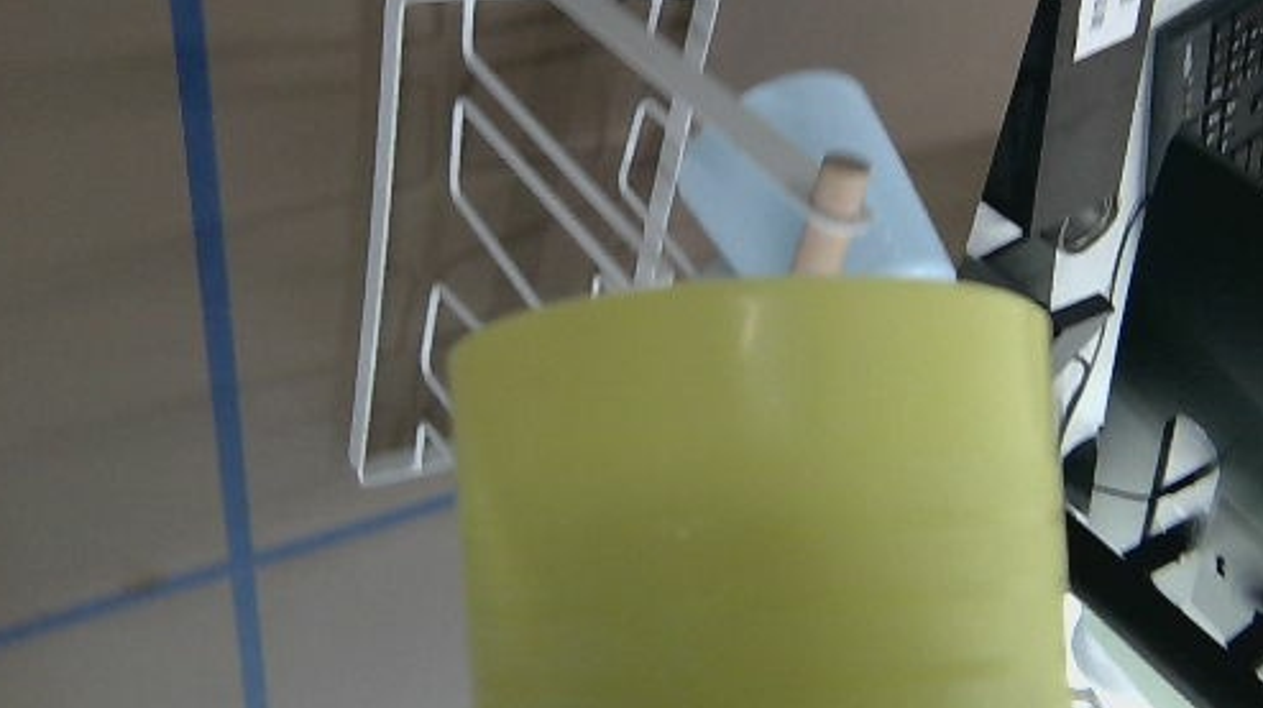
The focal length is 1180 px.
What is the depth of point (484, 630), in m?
0.125
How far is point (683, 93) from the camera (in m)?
0.369
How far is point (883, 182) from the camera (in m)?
0.388
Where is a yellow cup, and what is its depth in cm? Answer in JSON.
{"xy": [760, 504], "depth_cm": 10.8}
